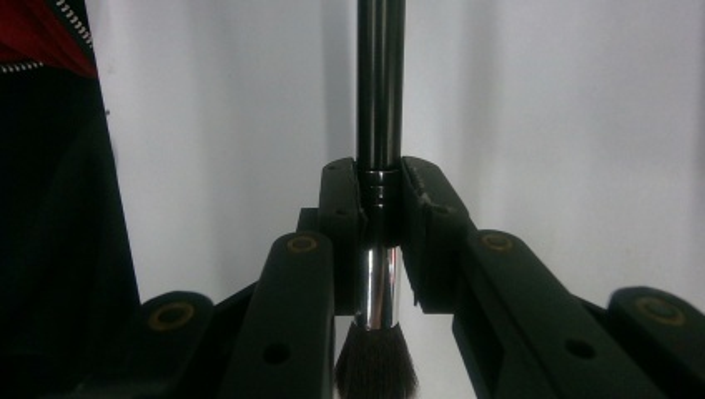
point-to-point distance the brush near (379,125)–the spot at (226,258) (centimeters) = 11
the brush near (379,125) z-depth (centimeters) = 9
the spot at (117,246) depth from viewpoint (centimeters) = 18
